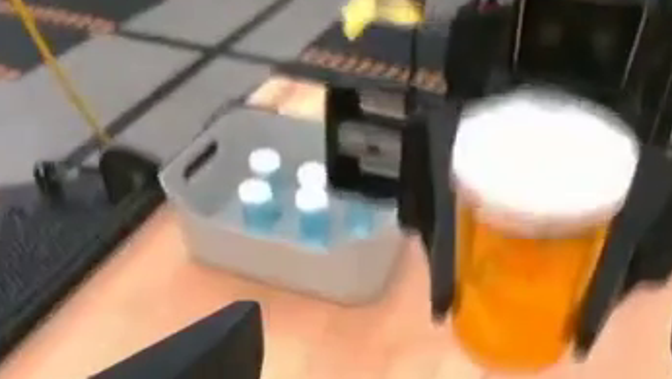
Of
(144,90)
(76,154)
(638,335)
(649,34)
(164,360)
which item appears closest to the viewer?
(164,360)

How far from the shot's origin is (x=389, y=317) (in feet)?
1.644

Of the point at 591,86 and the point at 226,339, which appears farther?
the point at 591,86

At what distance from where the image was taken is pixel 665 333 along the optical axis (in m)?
0.475

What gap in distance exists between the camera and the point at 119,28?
3.011 meters

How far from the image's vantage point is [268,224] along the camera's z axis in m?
0.551

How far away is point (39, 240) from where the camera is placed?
1.000m

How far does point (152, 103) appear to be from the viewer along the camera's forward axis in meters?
2.460

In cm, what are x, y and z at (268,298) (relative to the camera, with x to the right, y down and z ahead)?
(-5.3, 9.0, 52.4)

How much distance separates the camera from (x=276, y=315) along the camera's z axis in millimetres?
507

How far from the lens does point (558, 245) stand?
0.144 m

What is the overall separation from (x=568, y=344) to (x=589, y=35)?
11.3 centimetres

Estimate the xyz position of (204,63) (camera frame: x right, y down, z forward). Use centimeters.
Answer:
(-53.2, -52.0, 272.6)

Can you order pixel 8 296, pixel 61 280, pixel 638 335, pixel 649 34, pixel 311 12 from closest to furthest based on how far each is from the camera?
pixel 649 34 < pixel 638 335 < pixel 61 280 < pixel 8 296 < pixel 311 12

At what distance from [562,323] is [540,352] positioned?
0.011 m

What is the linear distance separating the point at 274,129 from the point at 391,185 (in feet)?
1.129

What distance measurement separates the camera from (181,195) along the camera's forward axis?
0.553 meters

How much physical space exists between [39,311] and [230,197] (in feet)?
0.631

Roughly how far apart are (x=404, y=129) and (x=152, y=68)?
2.594m

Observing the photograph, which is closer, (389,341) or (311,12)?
(389,341)

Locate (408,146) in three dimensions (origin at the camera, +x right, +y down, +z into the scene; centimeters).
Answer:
(2.9, -1.6, 24.2)

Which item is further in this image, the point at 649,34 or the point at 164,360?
the point at 649,34

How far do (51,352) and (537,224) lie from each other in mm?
443
